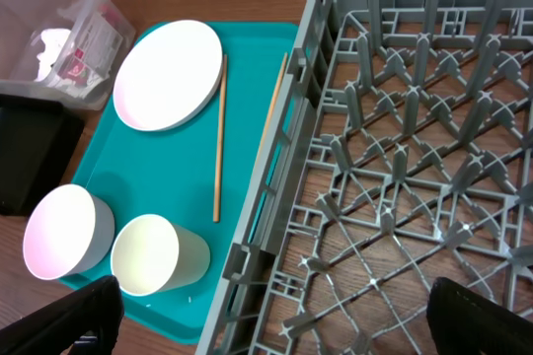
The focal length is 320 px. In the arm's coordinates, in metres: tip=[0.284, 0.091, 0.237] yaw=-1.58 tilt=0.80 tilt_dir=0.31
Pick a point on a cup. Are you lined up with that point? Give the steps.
Cup: pixel (158, 256)
Where the gripper would land if lowered straight down: (348, 286)
Gap right in the image ~ -0.167 m
Gap up in the image ~ 0.025 m
Image right, in the arm's axes = (cos(yaw), sin(yaw)) = (cos(-1.58), sin(-1.58)) = (-0.009, -1.000)
Image up, in the arm's axes = (-sin(yaw), cos(yaw)) = (1.000, -0.009)
Move = gap right * image right + gap up * image up = -0.167 * (-0.009, -1.000) + 0.025 * (1.000, -0.009) = (0.027, 0.167) m
Goal = tip + move = (0.284, 0.091) + (0.027, 0.167) = (0.311, 0.258) m
Length of the move = sqrt(0.027**2 + 0.167**2) = 0.169 m
Lined up (within 0.02 m)? 0.169 >= 0.02, so no
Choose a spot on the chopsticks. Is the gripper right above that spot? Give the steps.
Chopsticks: pixel (219, 138)
Where the gripper would land if lowered straight down: (348, 286)
Gap right in the image ~ -0.153 m
Gap up in the image ~ 0.180 m
Image right, in the arm's axes = (cos(yaw), sin(yaw)) = (cos(-1.58), sin(-1.58)) = (-0.009, -1.000)
Image up, in the arm's axes = (-sin(yaw), cos(yaw)) = (1.000, -0.009)
Move = gap right * image right + gap up * image up = -0.153 * (-0.009, -1.000) + 0.180 * (1.000, -0.009) = (0.181, 0.151) m
Goal = tip + move = (0.284, 0.091) + (0.181, 0.151) = (0.465, 0.242) m
Length of the move = sqrt(0.181**2 + 0.151**2) = 0.236 m
Lined up (within 0.02 m)? 0.236 >= 0.02, so no
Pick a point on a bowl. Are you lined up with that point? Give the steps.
Bowl: pixel (64, 237)
Where the gripper would land if lowered straight down: (348, 286)
Gap right in the image ~ -0.375 m
Gap up in the image ~ 0.059 m
Image right, in the arm's axes = (cos(yaw), sin(yaw)) = (cos(-1.58), sin(-1.58)) = (-0.009, -1.000)
Image up, in the arm's axes = (-sin(yaw), cos(yaw)) = (1.000, -0.009)
Move = gap right * image right + gap up * image up = -0.375 * (-0.009, -1.000) + 0.059 * (1.000, -0.009) = (0.062, 0.374) m
Goal = tip + move = (0.284, 0.091) + (0.062, 0.374) = (0.346, 0.465) m
Length of the move = sqrt(0.062**2 + 0.374**2) = 0.379 m
Lined up (within 0.02 m)? 0.379 >= 0.02, so no
